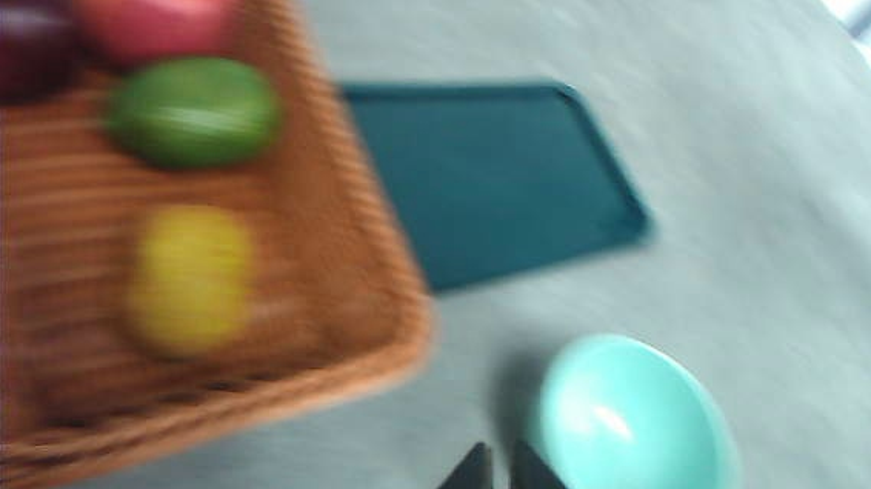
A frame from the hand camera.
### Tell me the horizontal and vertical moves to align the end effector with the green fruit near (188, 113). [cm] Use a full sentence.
To center the green fruit near (188, 113) on the tool axis, the gripper moves 15 centimetres to the left and 3 centimetres up.

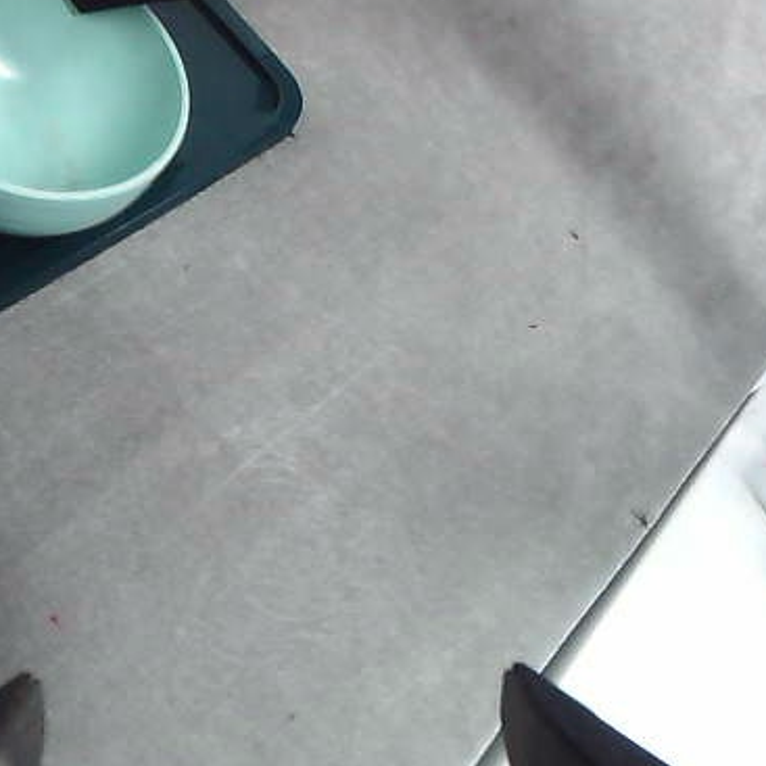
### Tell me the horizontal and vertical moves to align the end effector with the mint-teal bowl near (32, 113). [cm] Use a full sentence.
To center the mint-teal bowl on the tool axis, the gripper moves 10 centimetres to the left and 7 centimetres up.

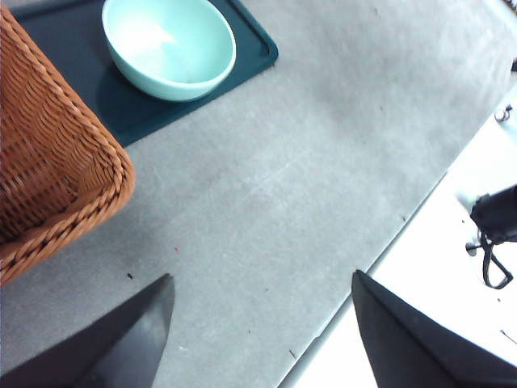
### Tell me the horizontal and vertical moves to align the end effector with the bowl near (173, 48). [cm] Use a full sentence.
To center the bowl on the tool axis, the gripper moves 10 centimetres to the left and 8 centimetres up.

